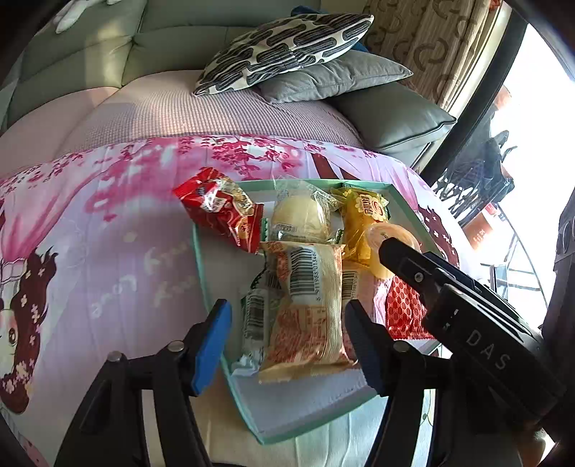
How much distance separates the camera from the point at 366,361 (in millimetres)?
78

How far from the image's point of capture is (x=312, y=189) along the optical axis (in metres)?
0.201

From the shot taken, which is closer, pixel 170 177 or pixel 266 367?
pixel 266 367

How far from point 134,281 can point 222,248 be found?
0.090 metres

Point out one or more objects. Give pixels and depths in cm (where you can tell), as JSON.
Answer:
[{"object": "red packet", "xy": [219, 208], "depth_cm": 17.1}, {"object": "cup", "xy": [381, 261], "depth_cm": 12.8}, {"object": "barcode", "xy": [304, 273], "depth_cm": 13.4}, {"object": "mint-green tray", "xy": [201, 266]}]

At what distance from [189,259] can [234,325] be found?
73mm

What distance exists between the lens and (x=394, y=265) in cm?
12.0

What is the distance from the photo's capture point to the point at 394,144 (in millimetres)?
445

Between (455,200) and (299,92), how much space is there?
3.890 ft

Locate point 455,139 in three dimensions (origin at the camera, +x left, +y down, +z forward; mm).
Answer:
(-739, -473, 667)

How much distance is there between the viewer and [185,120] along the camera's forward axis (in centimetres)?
32.7

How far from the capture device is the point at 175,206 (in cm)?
21.7

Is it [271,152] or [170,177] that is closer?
[170,177]

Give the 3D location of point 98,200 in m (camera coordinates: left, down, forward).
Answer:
(0.226, -0.056, 0.189)

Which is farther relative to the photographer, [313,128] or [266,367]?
[313,128]

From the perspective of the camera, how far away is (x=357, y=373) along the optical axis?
0.166 metres

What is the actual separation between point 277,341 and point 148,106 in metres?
0.476

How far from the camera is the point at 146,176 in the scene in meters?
0.227
